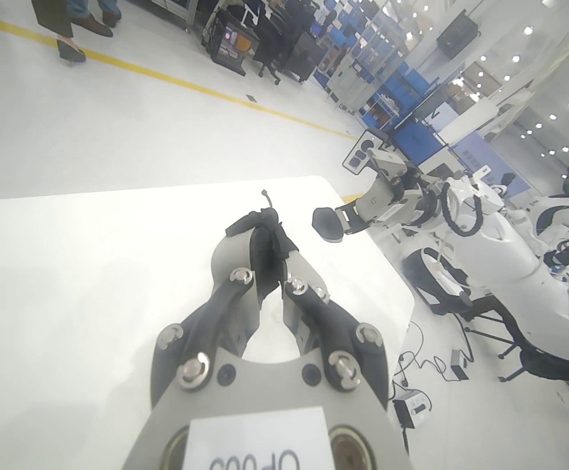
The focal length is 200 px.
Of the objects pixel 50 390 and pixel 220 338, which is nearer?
pixel 220 338

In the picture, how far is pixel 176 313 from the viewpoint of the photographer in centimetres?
29.8

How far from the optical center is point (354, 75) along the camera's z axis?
13.712ft

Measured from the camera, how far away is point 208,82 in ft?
6.791

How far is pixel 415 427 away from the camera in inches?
48.99

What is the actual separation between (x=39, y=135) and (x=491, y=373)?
4075 mm

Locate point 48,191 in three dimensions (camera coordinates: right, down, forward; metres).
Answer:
(-0.994, -0.187, 0.877)

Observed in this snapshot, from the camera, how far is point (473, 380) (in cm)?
182.5

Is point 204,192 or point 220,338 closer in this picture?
point 220,338

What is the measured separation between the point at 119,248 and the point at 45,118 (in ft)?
4.402

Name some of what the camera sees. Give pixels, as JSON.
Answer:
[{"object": "zip tie", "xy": [266, 199]}]

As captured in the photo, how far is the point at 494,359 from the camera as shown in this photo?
7.415 feet

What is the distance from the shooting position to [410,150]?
4.924m

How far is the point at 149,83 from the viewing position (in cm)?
158.1

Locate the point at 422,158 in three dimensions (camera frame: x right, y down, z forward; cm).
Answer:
(366.8, -184.7, 488.0)

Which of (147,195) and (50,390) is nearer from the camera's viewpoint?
(50,390)

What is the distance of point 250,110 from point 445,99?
4.933m

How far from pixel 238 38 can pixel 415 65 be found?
4.055 metres
